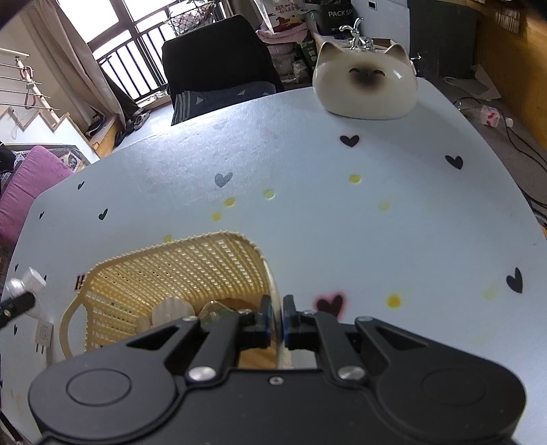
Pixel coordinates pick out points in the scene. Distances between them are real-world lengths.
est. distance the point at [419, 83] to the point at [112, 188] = 64.8 cm.
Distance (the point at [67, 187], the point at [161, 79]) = 232.7 cm.
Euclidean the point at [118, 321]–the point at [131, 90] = 293.6 cm.
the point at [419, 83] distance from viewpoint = 38.5 cm.
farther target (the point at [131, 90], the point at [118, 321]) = The point at [131, 90].
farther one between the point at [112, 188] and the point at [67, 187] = The point at [67, 187].
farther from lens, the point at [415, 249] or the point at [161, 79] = The point at [161, 79].
